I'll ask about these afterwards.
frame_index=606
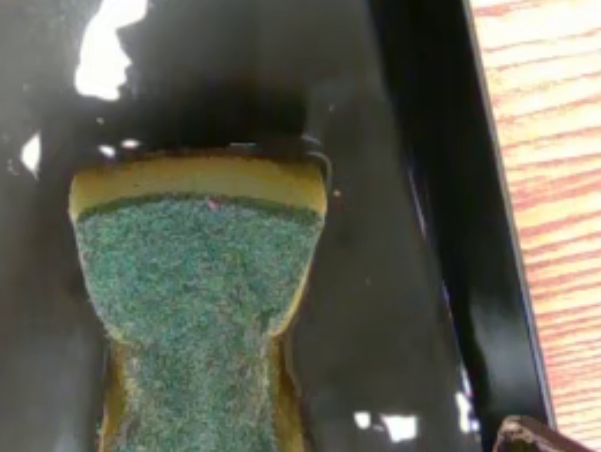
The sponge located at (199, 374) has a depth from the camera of 16.2 cm.
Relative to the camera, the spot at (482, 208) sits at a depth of 16.2 cm.
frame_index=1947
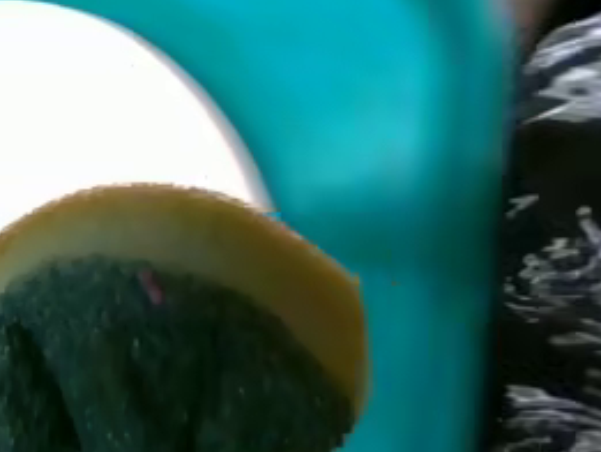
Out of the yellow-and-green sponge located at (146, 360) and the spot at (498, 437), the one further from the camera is the spot at (498, 437).
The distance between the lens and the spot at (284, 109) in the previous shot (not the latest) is 17.7 cm.
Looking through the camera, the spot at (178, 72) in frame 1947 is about 21.1 cm away.
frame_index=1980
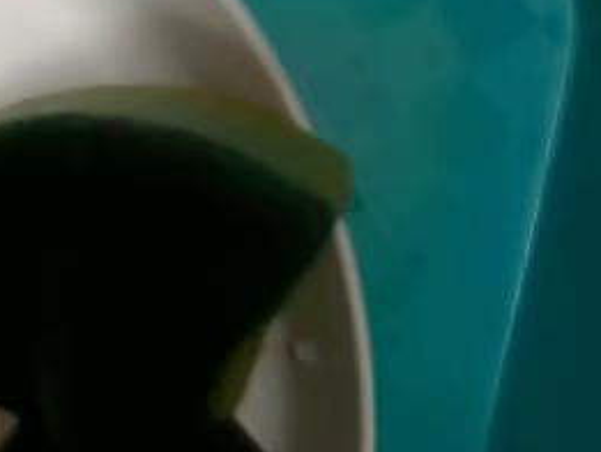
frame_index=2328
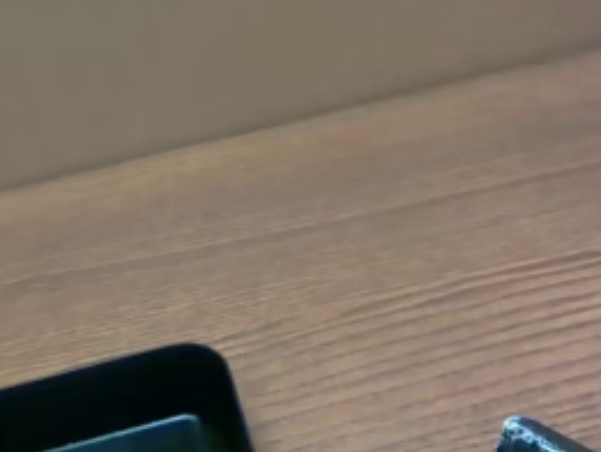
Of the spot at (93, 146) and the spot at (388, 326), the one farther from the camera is the spot at (93, 146).
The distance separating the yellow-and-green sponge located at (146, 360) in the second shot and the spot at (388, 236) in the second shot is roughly 13.4 cm.
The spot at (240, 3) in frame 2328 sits 57.2 cm from the camera.
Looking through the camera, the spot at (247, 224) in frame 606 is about 15.4 cm away.
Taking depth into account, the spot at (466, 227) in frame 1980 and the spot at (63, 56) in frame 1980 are 6.7 cm apart.
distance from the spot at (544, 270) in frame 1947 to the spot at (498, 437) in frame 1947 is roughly 4.2 cm
